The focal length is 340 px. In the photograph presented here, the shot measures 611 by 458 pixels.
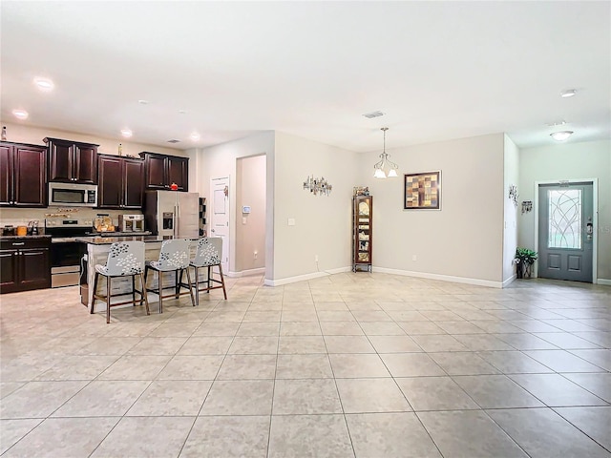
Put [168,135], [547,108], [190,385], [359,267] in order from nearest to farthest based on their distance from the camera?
[190,385]
[547,108]
[168,135]
[359,267]

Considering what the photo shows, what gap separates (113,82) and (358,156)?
5.33 meters

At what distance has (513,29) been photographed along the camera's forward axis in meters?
2.75

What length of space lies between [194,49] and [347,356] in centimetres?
309

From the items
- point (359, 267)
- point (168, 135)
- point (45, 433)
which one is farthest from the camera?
point (359, 267)

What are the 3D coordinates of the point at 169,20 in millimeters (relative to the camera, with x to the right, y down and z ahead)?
(-1052, -1613, 2656)

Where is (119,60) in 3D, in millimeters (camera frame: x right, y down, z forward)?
(-1811, -1643, 3350)

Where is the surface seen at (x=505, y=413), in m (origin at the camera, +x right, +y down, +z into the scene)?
(1.27, 1.18, 2.19)

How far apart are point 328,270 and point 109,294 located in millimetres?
4275

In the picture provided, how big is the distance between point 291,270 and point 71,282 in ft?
12.5

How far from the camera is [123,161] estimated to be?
22.3 feet

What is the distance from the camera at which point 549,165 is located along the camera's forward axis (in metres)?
7.02

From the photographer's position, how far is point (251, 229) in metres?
7.28

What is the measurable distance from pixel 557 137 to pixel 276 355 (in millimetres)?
5934

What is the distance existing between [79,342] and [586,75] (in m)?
5.87

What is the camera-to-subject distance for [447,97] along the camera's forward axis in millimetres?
4312

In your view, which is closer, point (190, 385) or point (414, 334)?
point (190, 385)

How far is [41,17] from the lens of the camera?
264 centimetres

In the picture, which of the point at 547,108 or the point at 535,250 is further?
the point at 535,250

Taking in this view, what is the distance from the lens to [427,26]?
8.89 ft

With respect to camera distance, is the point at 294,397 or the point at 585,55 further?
the point at 585,55

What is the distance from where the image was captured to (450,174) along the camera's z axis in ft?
21.9

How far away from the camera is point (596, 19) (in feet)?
8.59
